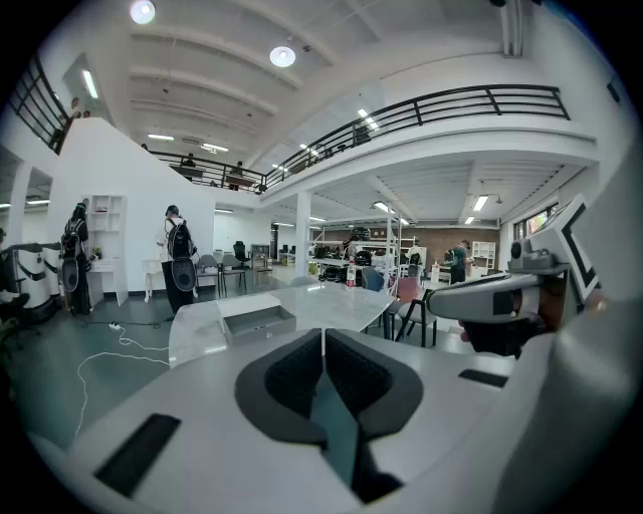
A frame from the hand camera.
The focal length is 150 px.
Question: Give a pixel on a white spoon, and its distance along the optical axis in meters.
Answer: I don't see the white spoon anywhere in the frame.

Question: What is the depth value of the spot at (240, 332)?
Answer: The spot at (240, 332) sits about 0.49 meters away.

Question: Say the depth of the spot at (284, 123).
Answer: 3.83 meters from the camera.

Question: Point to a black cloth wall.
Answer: This photo doesn't show any black cloth wall.

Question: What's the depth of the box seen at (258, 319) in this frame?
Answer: Roughly 0.57 meters from the viewpoint.

